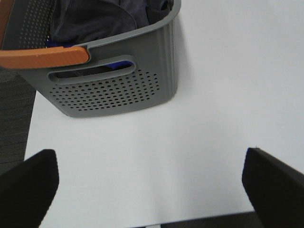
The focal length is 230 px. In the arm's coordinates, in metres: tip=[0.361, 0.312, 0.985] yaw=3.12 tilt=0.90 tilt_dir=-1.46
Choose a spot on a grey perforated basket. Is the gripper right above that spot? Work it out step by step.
Grey perforated basket: at (118, 92)
Where the gripper would land: (174, 215)
Error right in the picture ≈ -0.078 m
Error up in the picture ≈ 0.168 m
Picture right, in the arm's axes = (cos(yaw), sin(yaw)) = (cos(3.12), sin(3.12)) = (-1.000, 0.022)
Picture up, in the arm's axes = (-sin(yaw), cos(yaw)) = (-0.022, -1.000)
Move = error right * picture right + error up * picture up = -0.078 * (-1.000, 0.022) + 0.168 * (-0.022, -1.000) = (0.074, -0.170) m
New position = tip + move = (0.361, 0.312) + (0.074, -0.170) = (0.435, 0.142) m
Length of the move = sqrt(0.074^2 + (-0.170)^2) = 0.185 m
Lined up (within 0.02 m)? 0.185 >= 0.02, so no
